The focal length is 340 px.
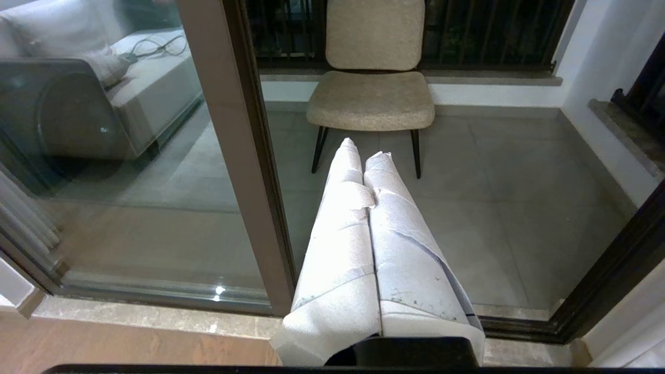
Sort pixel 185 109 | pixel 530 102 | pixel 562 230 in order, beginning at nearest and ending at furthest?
pixel 185 109 → pixel 562 230 → pixel 530 102

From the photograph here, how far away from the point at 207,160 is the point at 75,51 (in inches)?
12.32

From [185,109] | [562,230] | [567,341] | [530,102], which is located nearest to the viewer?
[185,109]

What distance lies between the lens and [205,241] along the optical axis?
3.313 feet

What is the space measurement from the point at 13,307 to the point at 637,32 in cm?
293.6

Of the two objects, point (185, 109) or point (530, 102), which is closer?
point (185, 109)

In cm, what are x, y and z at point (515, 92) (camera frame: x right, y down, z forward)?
(120.2, -68.2, 219.3)

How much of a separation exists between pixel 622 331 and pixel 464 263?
2.080ft

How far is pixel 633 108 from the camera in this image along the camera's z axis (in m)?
1.593

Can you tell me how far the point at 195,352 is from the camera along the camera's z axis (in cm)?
118.3

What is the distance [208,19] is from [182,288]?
100.4cm

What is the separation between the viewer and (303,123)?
2345 mm

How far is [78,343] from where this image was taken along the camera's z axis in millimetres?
1227

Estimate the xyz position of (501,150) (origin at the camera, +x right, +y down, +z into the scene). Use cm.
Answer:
(100.3, -26.9, 199.8)

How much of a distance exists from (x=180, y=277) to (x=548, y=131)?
221.0cm

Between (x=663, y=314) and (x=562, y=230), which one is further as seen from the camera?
(x=562, y=230)

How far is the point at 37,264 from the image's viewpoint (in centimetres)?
120.5

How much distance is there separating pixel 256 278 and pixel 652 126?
181.1 centimetres

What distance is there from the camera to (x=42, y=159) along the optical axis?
0.830 m

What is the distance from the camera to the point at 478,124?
2186 millimetres

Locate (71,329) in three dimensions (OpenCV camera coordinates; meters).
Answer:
(-1.003, 0.511, 1.264)

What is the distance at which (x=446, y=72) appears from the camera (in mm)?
2193
